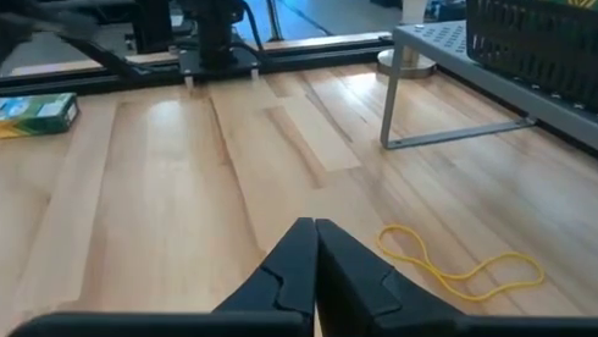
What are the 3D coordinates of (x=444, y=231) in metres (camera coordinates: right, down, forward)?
(0.126, 0.054, 0.347)

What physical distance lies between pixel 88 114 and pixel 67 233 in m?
0.261

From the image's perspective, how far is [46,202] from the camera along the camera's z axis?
37.7 centimetres

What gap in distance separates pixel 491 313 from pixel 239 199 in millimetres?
228

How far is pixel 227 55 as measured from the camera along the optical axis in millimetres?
644

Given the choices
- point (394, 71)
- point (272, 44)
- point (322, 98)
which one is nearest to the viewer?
point (394, 71)

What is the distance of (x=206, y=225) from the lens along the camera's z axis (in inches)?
13.86

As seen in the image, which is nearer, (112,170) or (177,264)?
(177,264)

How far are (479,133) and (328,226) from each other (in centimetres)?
45.4

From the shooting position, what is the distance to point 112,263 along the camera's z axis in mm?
313

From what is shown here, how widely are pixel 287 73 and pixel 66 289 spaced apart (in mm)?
487

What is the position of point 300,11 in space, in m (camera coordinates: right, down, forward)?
(0.015, -1.508, 3.794)

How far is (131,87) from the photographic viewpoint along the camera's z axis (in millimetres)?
616

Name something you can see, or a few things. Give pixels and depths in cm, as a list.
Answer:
- box (23, 115): 48.0 cm

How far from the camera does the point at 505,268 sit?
313mm

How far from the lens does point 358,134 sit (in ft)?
1.623

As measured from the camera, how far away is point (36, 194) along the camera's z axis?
38.6 centimetres

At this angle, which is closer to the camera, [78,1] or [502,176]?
[502,176]
